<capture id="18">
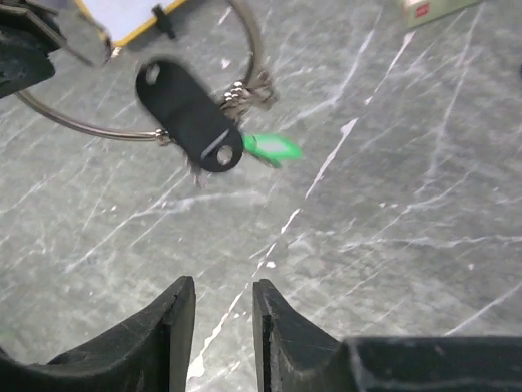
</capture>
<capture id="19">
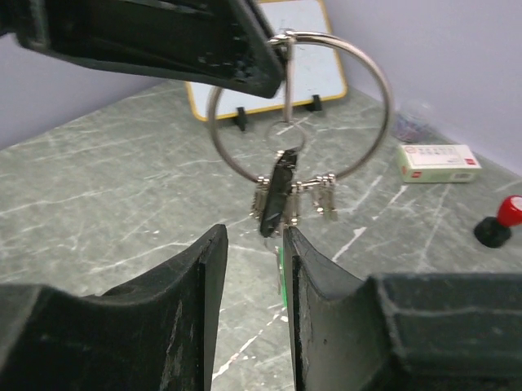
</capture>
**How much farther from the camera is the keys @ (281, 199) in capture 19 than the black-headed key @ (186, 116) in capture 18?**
22 millimetres

